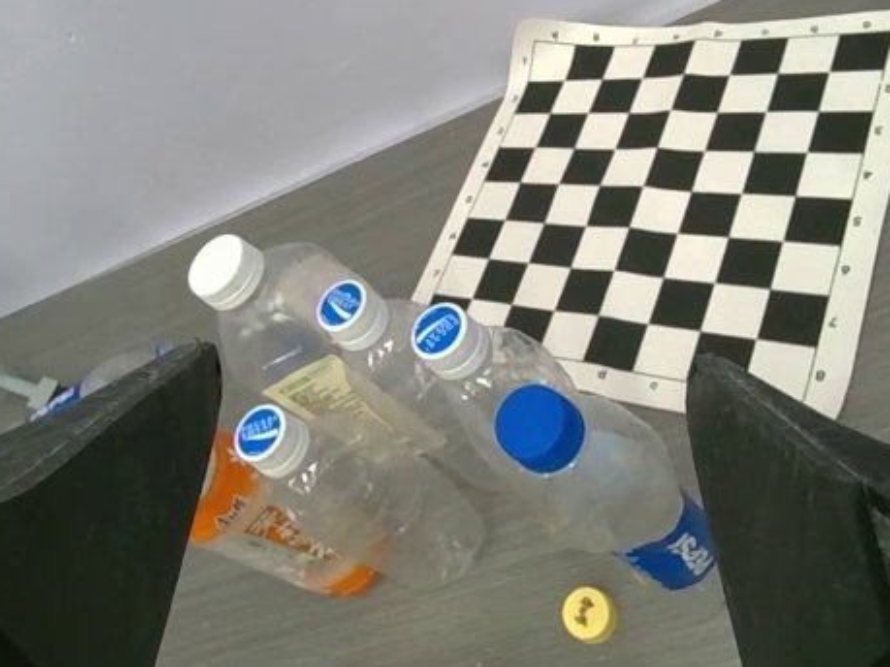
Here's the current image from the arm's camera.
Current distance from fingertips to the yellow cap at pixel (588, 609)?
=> 0.389 metres
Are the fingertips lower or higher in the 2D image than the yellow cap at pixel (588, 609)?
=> Higher
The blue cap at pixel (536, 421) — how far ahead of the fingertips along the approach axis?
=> 0.073 metres
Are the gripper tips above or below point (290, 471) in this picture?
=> Above
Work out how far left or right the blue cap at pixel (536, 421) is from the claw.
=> Right 0.029 metres
